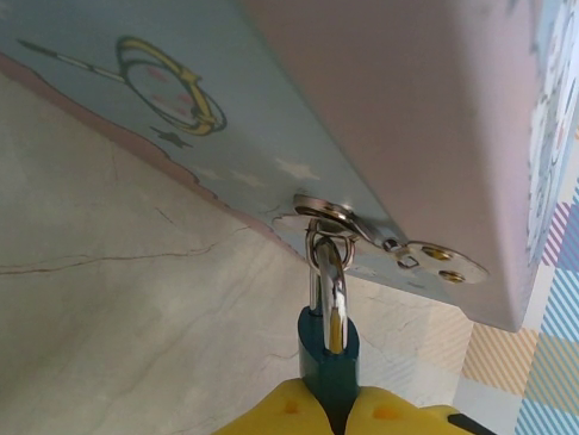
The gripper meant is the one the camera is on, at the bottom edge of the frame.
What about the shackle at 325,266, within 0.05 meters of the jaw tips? Yes
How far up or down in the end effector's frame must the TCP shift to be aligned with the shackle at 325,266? Up 0.031 meters
